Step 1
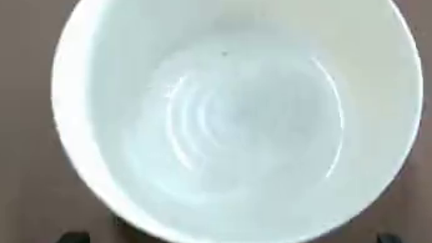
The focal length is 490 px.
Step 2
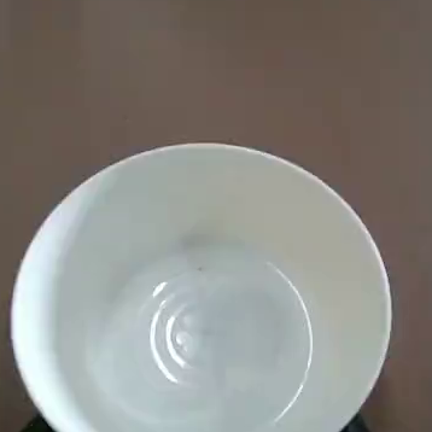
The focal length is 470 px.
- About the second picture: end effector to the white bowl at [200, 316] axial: 3.3 cm
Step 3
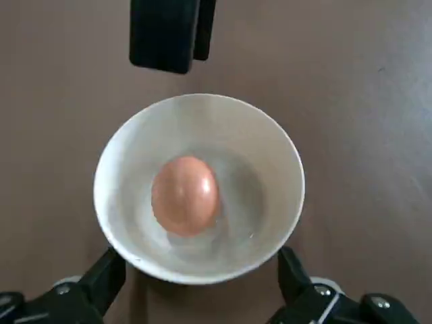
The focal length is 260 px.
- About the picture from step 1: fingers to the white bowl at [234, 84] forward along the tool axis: 5.0 cm
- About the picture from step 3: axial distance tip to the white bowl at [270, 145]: 2.3 cm
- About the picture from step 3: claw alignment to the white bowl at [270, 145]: Right: 4.3 cm / up: 6.2 cm
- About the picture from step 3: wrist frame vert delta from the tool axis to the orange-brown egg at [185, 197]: Up: 3.4 cm
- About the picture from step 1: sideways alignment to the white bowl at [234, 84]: Left: 0.4 cm
